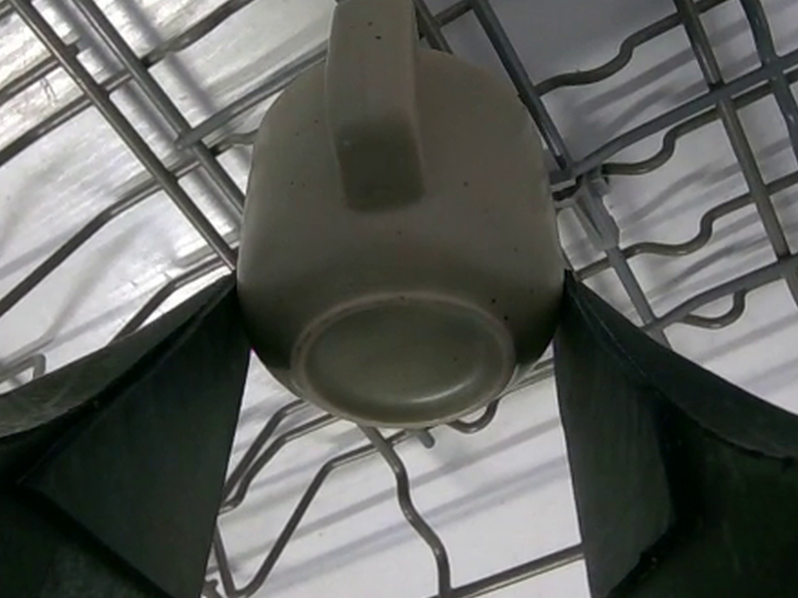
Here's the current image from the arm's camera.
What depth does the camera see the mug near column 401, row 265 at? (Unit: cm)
11.5
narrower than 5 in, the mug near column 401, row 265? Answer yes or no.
yes
